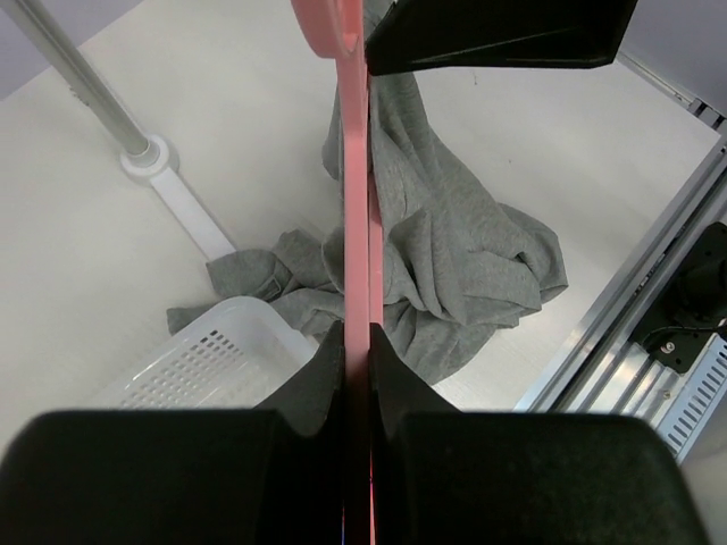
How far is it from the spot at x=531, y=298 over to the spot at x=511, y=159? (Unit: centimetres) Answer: Around 19.6 cm.
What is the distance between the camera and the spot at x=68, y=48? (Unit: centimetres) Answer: That's 34.2 cm.
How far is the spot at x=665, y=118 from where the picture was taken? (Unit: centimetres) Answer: 59.6 cm or so.
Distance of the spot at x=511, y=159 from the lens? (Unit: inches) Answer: Somewhere near 22.1 in.
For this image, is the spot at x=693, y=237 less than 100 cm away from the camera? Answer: Yes.
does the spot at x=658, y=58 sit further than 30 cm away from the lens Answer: Yes.
